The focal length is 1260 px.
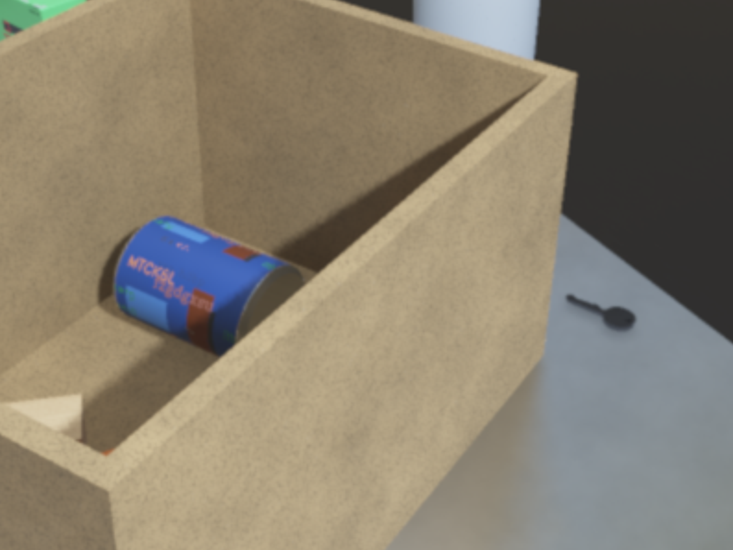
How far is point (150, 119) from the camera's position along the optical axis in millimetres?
885

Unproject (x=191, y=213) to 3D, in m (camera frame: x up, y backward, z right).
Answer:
(0.047, -0.967, -0.132)

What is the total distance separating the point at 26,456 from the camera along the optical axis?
0.494 metres

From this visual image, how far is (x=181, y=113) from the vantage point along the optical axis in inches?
35.93

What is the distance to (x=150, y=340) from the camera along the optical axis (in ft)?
2.886

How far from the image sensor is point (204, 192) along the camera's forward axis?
96.9cm

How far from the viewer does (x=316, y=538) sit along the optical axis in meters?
0.649

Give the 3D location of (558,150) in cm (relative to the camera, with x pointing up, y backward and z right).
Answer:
(7.6, -76.1, 11.7)

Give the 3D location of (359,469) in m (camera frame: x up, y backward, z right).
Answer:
(-0.101, -0.665, -0.003)

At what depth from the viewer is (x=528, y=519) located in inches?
29.73

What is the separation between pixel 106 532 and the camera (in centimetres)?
49.0

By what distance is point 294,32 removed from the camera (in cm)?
83.6
